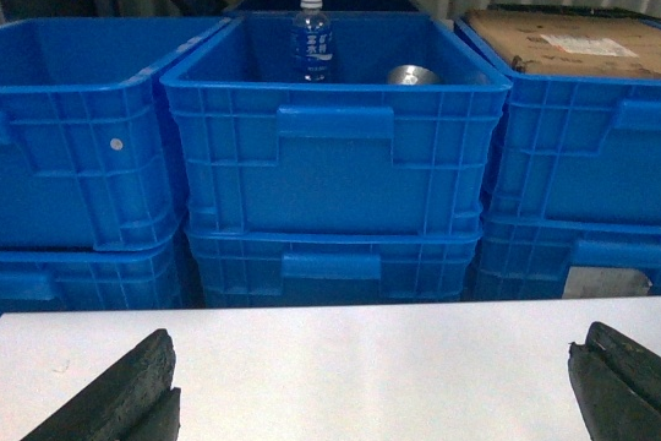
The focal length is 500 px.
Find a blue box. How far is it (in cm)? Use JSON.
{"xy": [354, 156], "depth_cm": 46.7}
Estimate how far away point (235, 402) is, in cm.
39.9
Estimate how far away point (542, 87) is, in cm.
47.2
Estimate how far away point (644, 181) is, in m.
0.518
